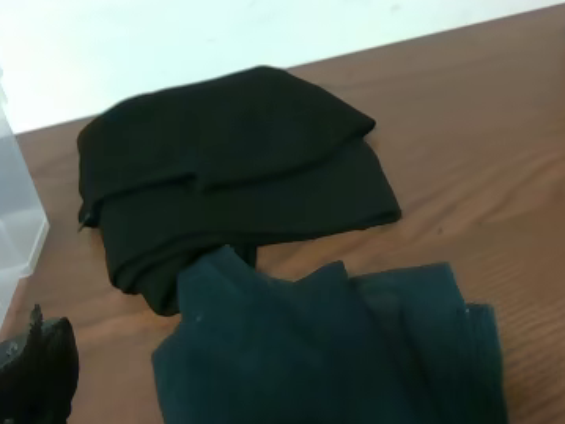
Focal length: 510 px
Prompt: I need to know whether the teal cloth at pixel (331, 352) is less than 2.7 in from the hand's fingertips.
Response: no

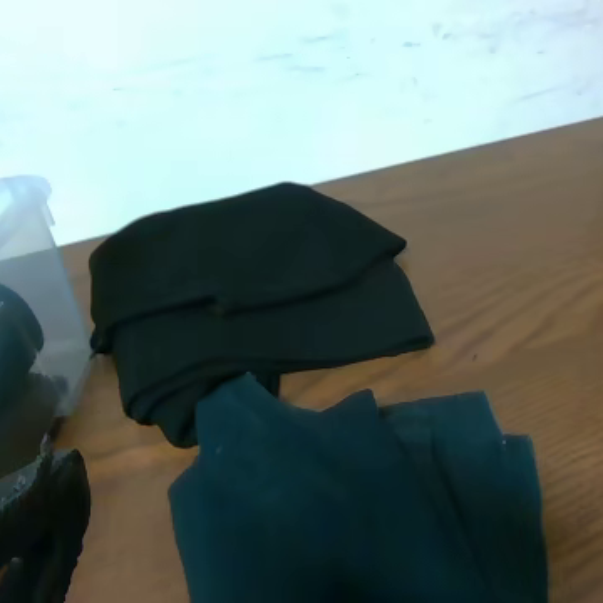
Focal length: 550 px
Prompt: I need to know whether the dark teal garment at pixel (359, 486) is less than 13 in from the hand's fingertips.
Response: yes

